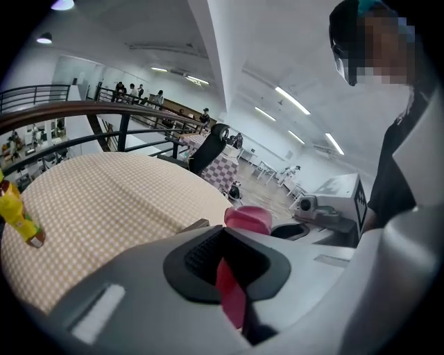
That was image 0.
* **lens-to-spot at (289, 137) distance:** 6.463 m
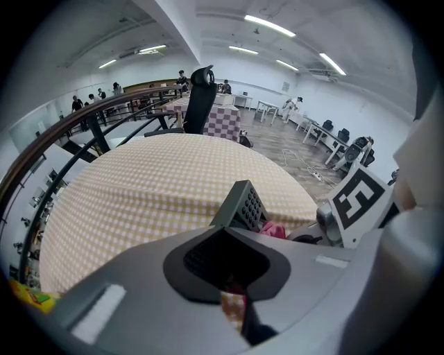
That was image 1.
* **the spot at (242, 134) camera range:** 2.662 m
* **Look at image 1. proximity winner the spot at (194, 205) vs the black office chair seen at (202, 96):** the spot at (194, 205)
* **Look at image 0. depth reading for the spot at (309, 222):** 0.130 m
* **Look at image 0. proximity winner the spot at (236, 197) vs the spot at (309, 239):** the spot at (309, 239)
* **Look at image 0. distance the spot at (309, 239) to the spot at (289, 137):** 8.361 m
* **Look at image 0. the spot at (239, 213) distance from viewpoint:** 0.131 m
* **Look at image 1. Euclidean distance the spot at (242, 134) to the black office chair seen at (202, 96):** 2.130 m
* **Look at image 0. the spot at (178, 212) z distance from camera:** 0.378 m
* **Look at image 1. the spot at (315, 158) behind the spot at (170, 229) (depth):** 2.430 m
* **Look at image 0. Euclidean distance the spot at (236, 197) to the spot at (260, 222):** 2.373 m
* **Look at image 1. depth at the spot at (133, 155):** 0.355 m
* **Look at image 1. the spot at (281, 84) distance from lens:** 4.966 m
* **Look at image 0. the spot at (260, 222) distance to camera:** 0.111 m
